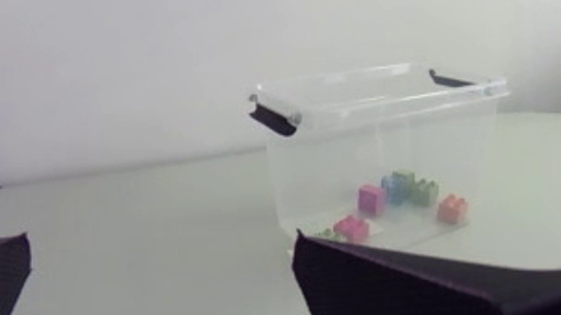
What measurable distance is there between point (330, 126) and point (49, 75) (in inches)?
22.59

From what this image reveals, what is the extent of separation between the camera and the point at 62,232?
52.4cm

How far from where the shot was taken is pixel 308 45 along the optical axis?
0.81 meters

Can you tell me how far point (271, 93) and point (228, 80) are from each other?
29.6 cm

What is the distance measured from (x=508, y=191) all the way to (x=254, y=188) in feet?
1.31

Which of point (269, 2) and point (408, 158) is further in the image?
point (269, 2)

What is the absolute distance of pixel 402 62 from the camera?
894 millimetres

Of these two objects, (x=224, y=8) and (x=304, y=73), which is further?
(x=304, y=73)

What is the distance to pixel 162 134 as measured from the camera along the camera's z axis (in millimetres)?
775

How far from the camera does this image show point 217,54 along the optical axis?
0.76 metres

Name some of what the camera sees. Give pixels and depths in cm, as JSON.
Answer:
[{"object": "container", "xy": [306, 130], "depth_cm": 36.4}]

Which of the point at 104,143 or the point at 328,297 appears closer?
the point at 328,297

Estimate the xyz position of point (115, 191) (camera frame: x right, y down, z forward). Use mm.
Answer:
(-274, 60, 663)

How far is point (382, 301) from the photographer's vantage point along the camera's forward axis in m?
0.07

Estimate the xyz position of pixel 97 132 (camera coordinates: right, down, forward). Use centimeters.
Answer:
(-34.2, -4.6, 73.4)

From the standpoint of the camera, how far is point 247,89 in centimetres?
80.2

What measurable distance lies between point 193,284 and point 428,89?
0.41 metres

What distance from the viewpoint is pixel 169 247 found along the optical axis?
1.614 ft
